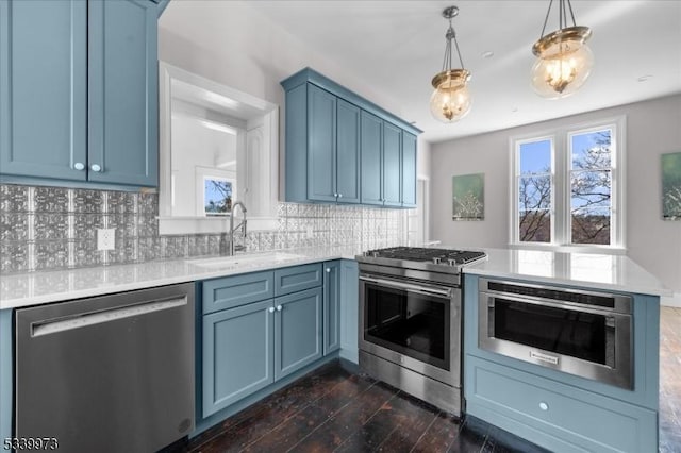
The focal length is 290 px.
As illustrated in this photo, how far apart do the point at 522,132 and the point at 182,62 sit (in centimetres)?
571

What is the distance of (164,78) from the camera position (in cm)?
193

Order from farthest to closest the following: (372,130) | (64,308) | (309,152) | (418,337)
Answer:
1. (372,130)
2. (309,152)
3. (418,337)
4. (64,308)

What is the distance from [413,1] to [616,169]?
4.46 metres

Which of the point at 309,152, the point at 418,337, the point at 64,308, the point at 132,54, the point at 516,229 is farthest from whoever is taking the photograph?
the point at 516,229

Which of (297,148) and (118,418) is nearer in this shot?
(118,418)

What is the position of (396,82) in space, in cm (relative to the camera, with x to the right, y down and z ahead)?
(74, -191, 385)

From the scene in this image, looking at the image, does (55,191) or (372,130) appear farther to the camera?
(372,130)

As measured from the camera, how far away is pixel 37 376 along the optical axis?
3.53 feet

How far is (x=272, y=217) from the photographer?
2646 millimetres

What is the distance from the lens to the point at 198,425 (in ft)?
5.29

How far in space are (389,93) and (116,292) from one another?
4.04 m

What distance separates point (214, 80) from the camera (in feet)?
7.38

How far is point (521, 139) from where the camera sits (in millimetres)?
5516

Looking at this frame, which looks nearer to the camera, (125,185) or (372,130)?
(125,185)

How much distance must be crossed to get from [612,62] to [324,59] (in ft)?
10.7

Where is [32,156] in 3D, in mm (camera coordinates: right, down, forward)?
(-1337, -303, 1260)

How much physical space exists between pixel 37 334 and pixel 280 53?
8.85ft

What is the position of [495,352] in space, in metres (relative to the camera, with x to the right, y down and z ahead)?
(0.88, 0.72, 1.65)

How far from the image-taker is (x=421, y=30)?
2764mm

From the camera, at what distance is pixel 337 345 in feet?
7.97

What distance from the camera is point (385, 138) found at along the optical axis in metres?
3.54

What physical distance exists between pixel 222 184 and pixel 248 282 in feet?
3.28
